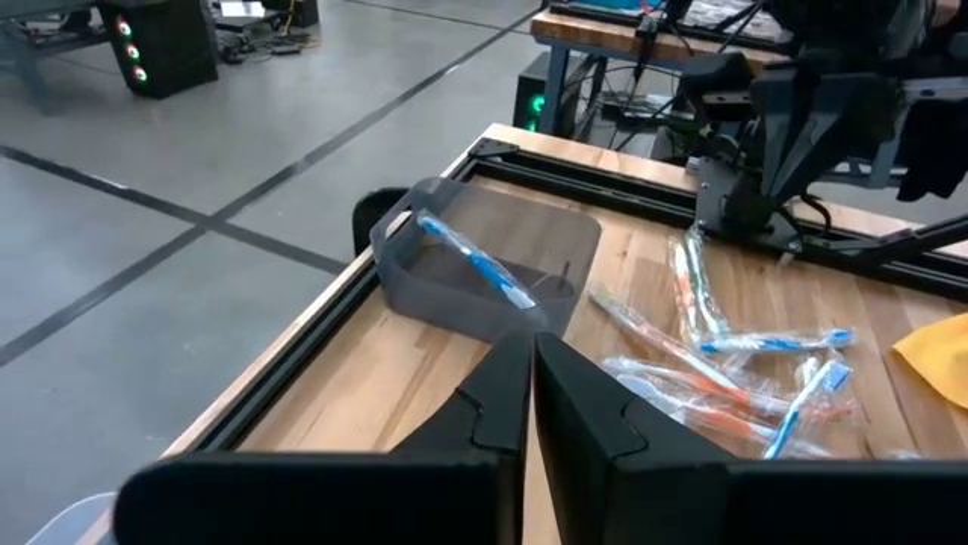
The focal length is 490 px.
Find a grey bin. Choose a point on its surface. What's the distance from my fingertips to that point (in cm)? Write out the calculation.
Where the fingertips would meet: at (532, 362), depth ≈ 11.0 cm
Grey bin: at (539, 236), depth ≈ 54.2 cm
Ahead = object depth - fingertip depth = 54.2 - 11.0 = 43.2 cm
Right of the fingertips ≈ 4.7 cm
Down from the fingertips ≈ -6.3 cm
Total distance = sqrt(ahead^2 + right^2 + down^2) = sqrt(43.2^2 + 4.7^2 + (-6.3)^2) = 43.9 cm
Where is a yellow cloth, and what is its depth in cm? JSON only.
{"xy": [932, 348], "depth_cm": 48.0}
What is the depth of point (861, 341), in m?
0.506
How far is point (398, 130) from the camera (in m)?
2.887
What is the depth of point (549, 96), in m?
1.738
